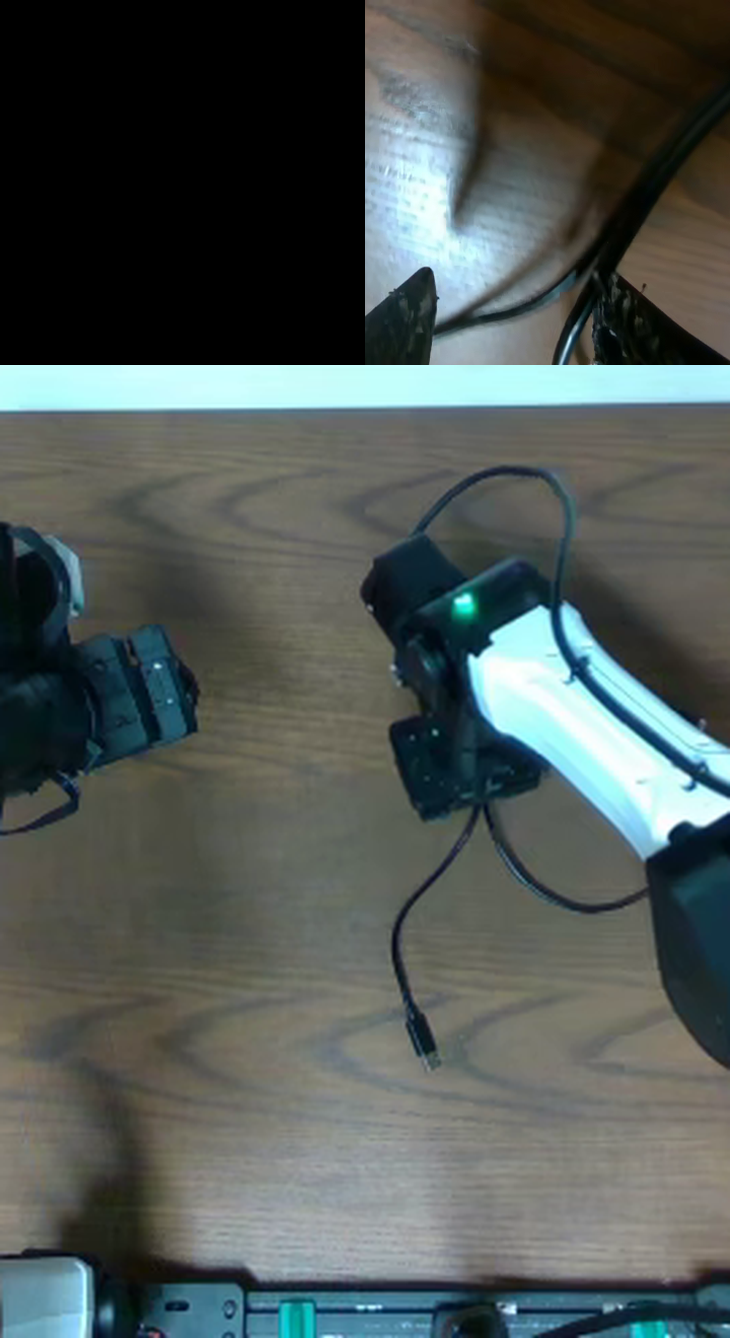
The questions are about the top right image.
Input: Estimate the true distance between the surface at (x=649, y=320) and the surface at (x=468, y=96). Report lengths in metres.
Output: Around 0.068 metres.
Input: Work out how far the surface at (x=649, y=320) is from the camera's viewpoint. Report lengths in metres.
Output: Approximately 0.066 metres.
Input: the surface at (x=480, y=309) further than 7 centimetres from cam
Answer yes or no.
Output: Yes
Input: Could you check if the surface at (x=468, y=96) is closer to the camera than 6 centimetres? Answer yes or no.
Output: No
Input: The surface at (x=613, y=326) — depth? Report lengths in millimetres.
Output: It's about 79 millimetres away.
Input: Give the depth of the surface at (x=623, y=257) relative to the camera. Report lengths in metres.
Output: 0.116 metres.
